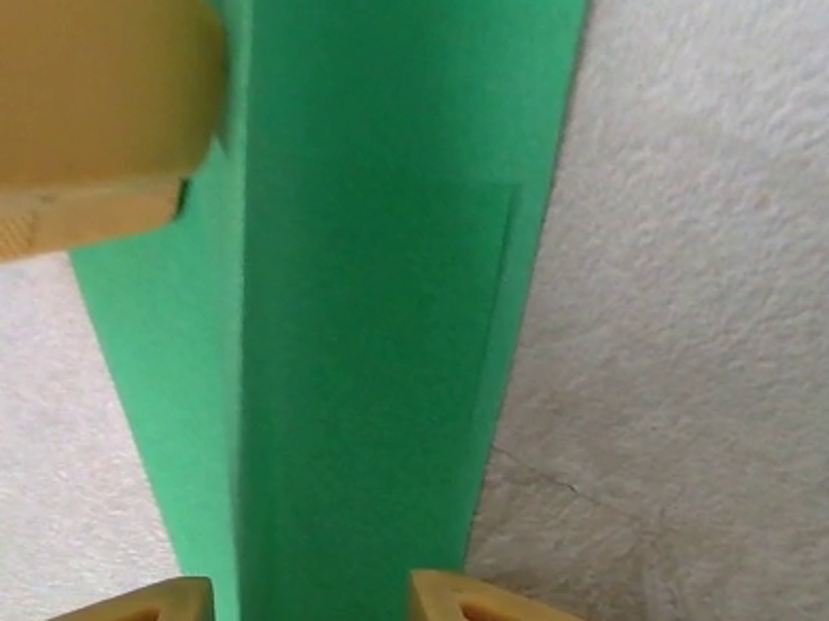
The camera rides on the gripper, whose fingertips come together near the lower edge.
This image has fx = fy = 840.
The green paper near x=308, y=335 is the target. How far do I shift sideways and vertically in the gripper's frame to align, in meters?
left by 0.001m and up by 0.023m

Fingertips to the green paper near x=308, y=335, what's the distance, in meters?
about 0.032m

